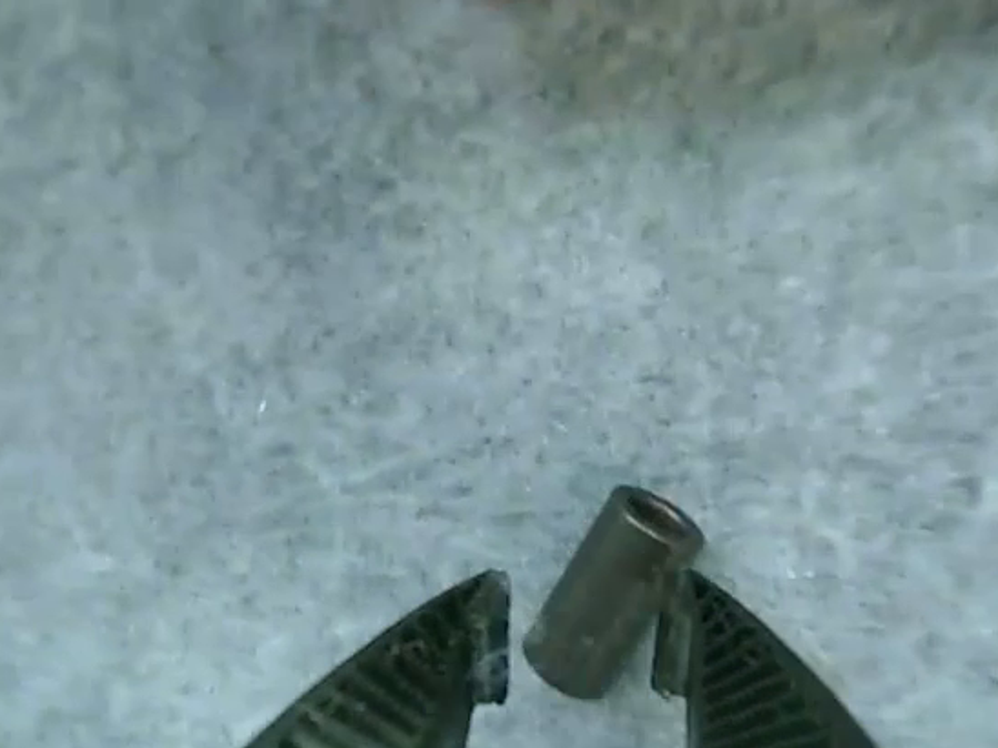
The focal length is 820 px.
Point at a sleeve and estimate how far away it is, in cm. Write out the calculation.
Location: (612, 588)
Edges: (555, 686), (667, 503)
Size in pixels = √((667 - 555)² + (686 - 503)²) = 215 px
Real size ≈ 3.7 cm
Distance from the camera = focal length × real size / size in pixels = 820 × 3.7 / 215 = 14.1 cm
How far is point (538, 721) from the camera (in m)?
0.161
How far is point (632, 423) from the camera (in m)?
0.145
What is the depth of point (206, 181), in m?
0.170
